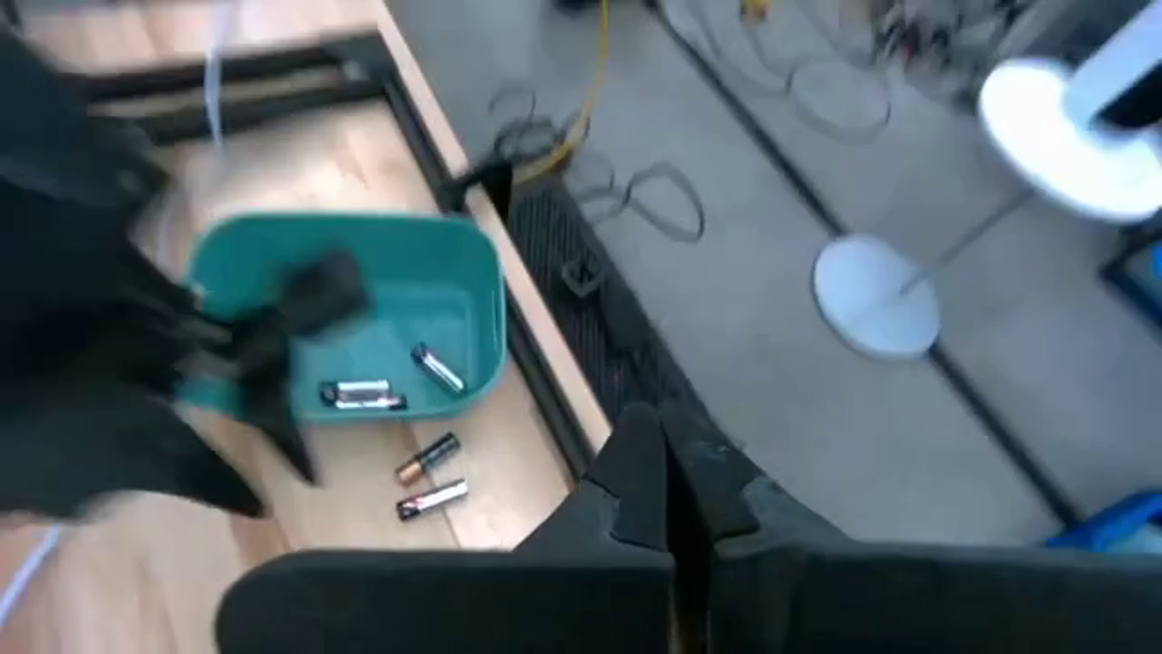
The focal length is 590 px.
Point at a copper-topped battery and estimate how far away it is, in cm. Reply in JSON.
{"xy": [445, 445], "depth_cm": 43.0}
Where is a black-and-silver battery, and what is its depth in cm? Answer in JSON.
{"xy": [429, 500], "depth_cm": 41.1}
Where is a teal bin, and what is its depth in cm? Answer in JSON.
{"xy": [429, 262], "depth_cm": 47.7}
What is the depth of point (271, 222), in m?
0.41
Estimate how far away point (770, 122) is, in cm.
202.9
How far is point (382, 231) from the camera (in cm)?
44.1
